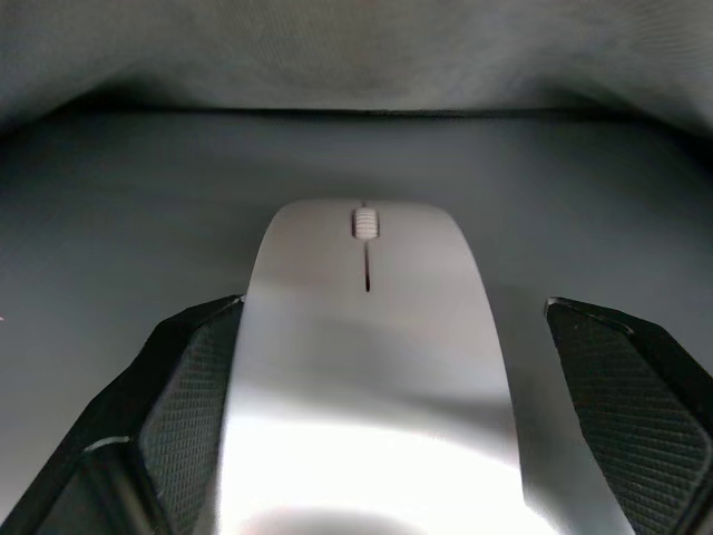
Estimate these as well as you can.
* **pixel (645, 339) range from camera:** 2.9 inches
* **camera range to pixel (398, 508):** 2.7 inches
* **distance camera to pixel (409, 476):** 2.8 inches
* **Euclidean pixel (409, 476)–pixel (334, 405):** 0.7 inches
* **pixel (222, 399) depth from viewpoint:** 3.3 inches
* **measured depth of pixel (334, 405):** 3.0 inches
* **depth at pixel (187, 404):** 2.8 inches
